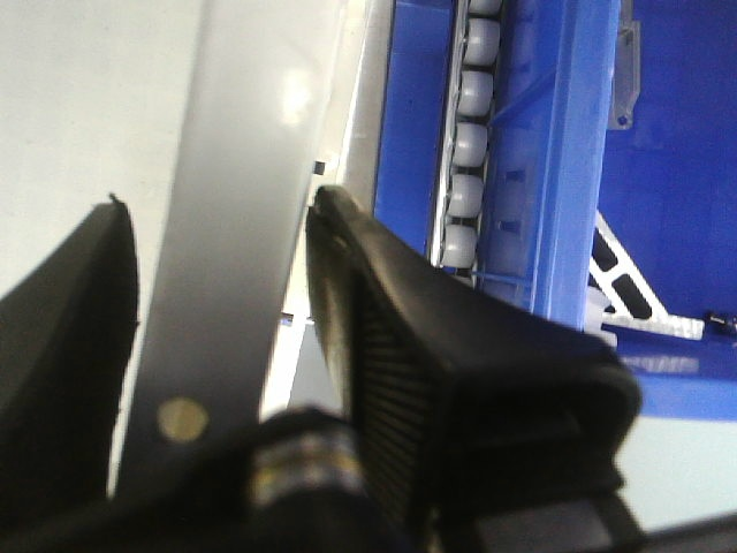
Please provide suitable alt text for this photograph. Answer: Dark gripper fingers surround a blurred, pale grey bar beside a blue container holding metal parts.
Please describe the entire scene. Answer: Two dark gripper fingers, one with a ridged inner surface, extend into view on either side of a long, pale grey object with a small tan circle near its lower end. A pale surface lies behind them on the left, while a row of whitish rollers runs alongside a blue container at the upper right. Inside the container are several light-coloured parts, including a silvery piece with cut-out openings.
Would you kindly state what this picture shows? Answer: The picture shows a close view from a gripper, with its dark, ridged fingers on either side of a smooth grey bar and a blue container with assorted parts to the right.
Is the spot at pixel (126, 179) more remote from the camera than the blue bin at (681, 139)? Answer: Nope
